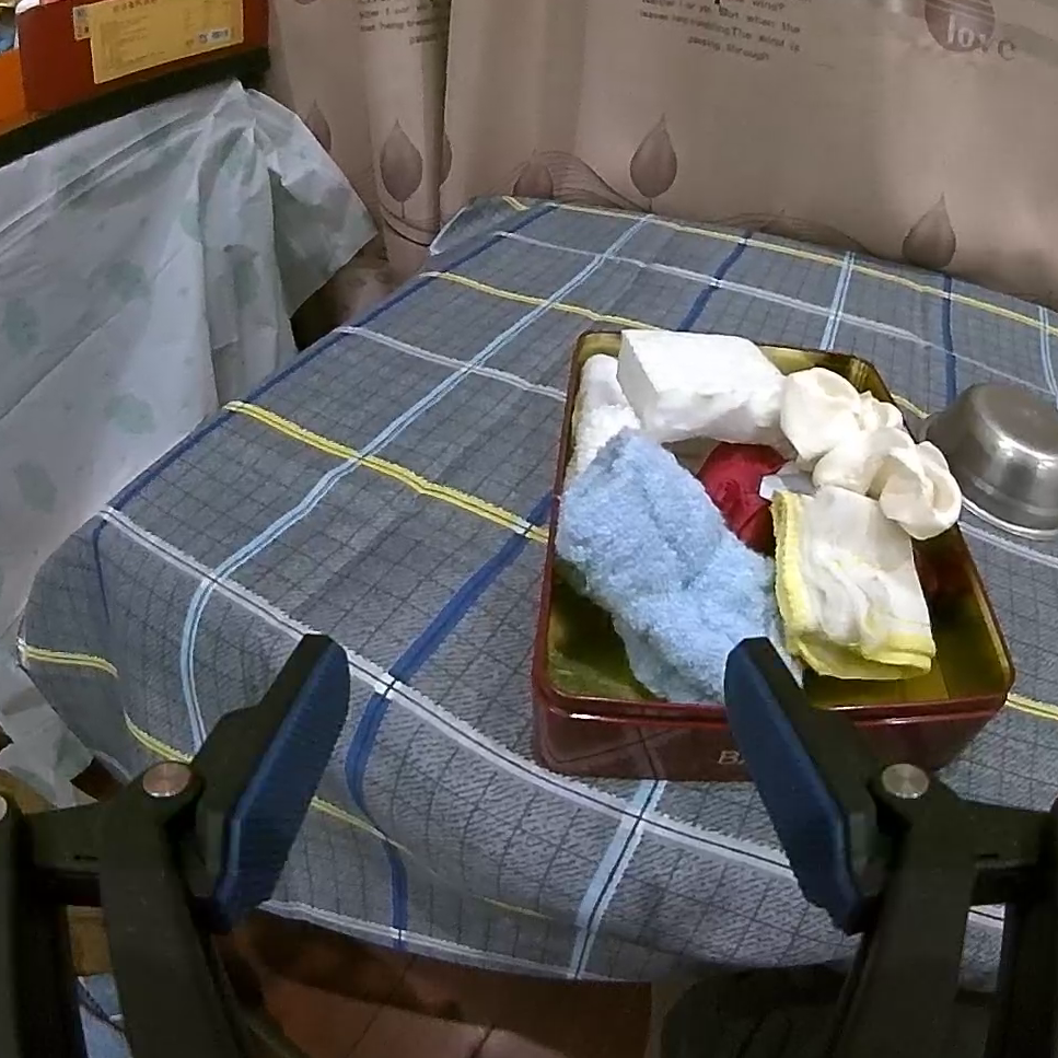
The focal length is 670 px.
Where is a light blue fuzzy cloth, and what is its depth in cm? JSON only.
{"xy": [661, 568], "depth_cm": 23.2}
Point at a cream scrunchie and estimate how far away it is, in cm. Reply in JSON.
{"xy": [871, 451], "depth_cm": 24.7}
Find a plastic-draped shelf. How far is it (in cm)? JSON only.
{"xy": [0, 231], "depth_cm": 50.8}
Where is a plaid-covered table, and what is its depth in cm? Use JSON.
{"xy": [372, 539], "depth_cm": 31.1}
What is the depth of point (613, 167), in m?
0.68
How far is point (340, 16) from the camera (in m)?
0.69
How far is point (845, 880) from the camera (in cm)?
6.1
